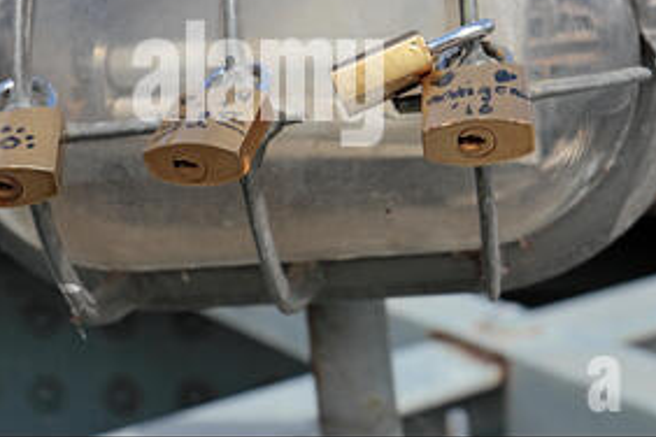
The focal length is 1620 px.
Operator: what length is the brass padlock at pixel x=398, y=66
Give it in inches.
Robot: about 2.1 inches
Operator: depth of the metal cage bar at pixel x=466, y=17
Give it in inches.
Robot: about 20.8 inches
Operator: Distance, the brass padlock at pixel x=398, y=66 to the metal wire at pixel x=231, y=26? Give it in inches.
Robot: about 2.3 inches
